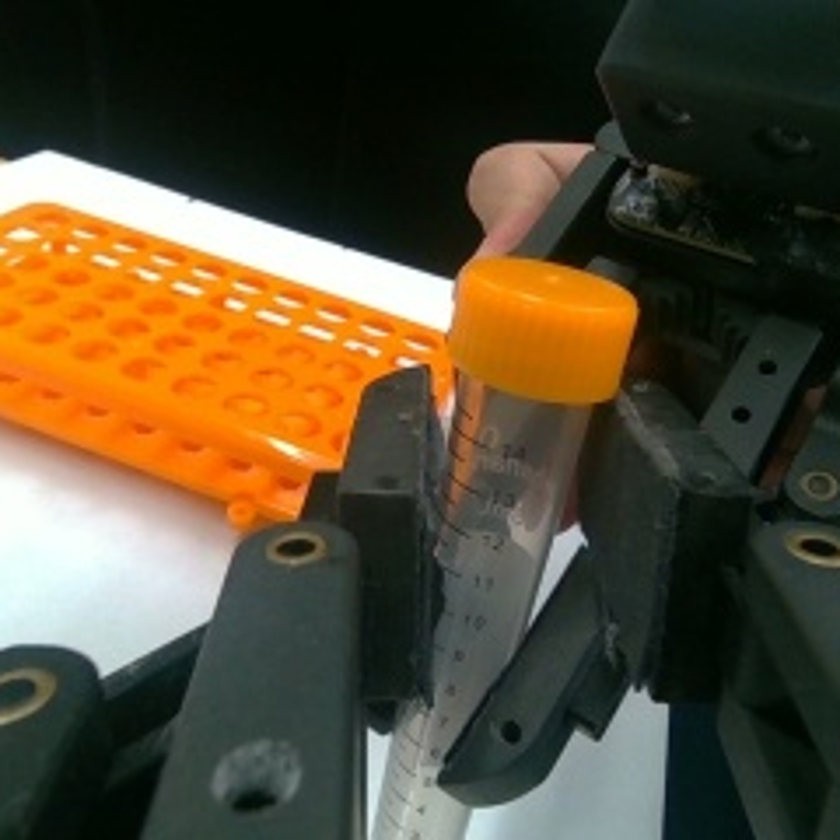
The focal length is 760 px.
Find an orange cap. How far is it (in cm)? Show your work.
Location: (540, 316)
Edges: (455, 309), (624, 351)
Apparent size = √((624 - 455)² + (351 - 309)²) = 174 px
Actual size ≈ 1.9 cm
Depth = focal length · actual size / apparent size = 760 · 1.9 / 174 = 8.3 cm
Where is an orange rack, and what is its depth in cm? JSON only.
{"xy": [176, 358], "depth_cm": 31.0}
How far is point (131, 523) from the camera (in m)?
0.300
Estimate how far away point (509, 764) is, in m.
0.109
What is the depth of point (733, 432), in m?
0.117
